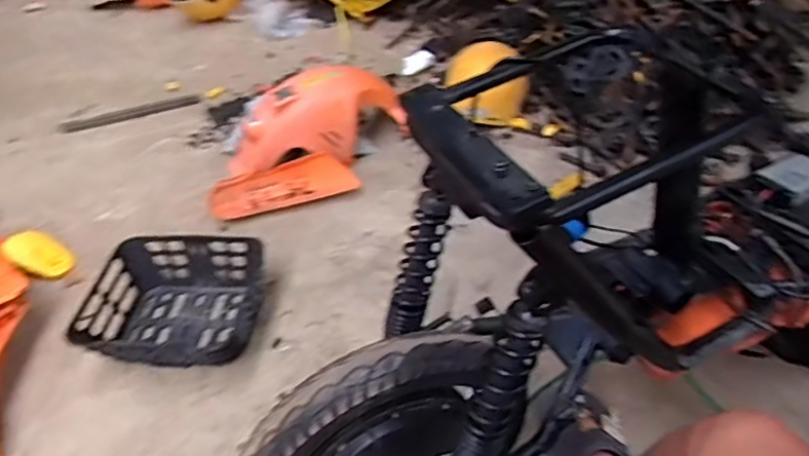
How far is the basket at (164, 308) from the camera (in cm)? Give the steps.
Edges: (82, 301), (263, 300)
Actual span ≈ 35.0 cm
Span in pixels = sqrt((263 - 82)^2 + (301 - 300)^2) = 181 px
Focal length ≈ 610 px
Distance from the camera = focal length * actual span / span in pixels = 610 * 35.0 / 181 = 118.0 cm
